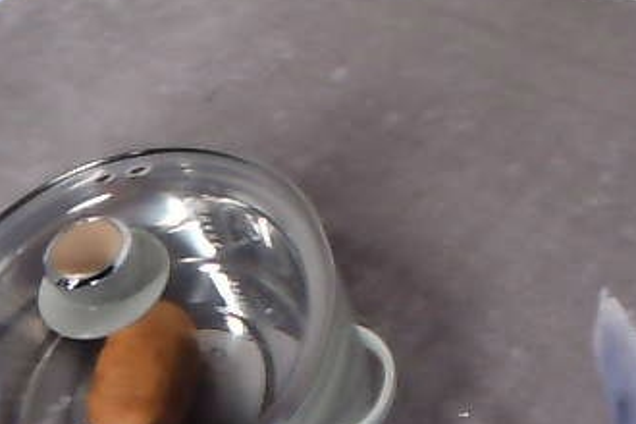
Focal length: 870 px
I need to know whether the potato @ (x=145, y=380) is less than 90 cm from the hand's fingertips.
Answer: yes
